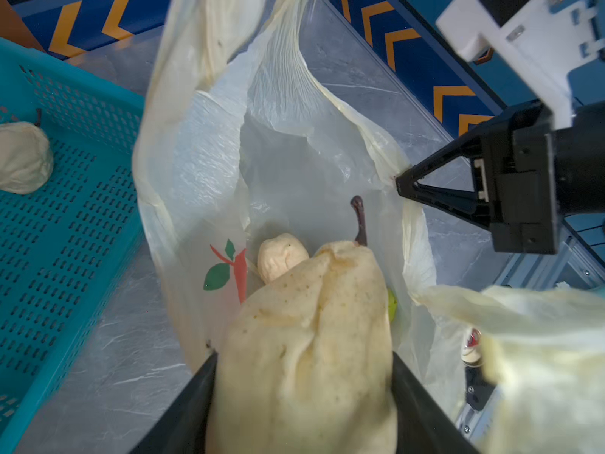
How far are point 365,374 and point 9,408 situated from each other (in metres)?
0.382

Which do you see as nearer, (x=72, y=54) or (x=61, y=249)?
(x=61, y=249)

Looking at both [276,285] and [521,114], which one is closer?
[276,285]

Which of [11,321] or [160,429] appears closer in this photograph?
[160,429]

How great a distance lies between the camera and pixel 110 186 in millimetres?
362

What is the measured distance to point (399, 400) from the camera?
80 millimetres

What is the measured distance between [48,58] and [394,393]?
1.462 feet

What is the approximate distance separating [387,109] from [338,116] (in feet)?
1.198

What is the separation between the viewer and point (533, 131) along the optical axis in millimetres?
131

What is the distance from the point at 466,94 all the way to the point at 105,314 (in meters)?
0.728

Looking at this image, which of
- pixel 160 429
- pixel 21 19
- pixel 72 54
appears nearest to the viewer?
pixel 160 429

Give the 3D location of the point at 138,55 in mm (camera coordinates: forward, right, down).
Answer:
(434, -282, -278)

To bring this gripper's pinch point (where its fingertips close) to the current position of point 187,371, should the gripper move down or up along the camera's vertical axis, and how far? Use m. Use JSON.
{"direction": "down", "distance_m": 0.121}

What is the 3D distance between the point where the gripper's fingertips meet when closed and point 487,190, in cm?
15.5

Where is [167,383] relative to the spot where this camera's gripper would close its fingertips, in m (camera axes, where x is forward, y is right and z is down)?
(0.220, -0.166, 0.131)

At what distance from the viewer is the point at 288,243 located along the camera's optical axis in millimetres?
305

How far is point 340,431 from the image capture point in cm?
7.1

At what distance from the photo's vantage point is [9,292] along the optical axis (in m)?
0.305

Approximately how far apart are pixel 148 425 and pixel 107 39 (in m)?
0.567

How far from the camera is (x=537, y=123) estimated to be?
135 millimetres

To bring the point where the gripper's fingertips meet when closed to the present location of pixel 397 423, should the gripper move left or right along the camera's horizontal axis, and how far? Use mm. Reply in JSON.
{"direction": "right", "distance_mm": 31}

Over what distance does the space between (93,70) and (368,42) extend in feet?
1.910

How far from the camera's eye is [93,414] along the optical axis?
29.4cm

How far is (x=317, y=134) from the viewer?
0.236 metres

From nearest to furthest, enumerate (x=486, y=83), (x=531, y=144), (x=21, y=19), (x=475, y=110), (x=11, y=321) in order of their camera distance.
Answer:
1. (x=531, y=144)
2. (x=11, y=321)
3. (x=21, y=19)
4. (x=486, y=83)
5. (x=475, y=110)

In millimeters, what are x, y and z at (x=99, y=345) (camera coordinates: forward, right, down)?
(312, -246, 135)

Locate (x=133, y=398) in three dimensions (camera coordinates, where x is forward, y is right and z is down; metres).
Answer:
(0.305, -0.200, 0.189)
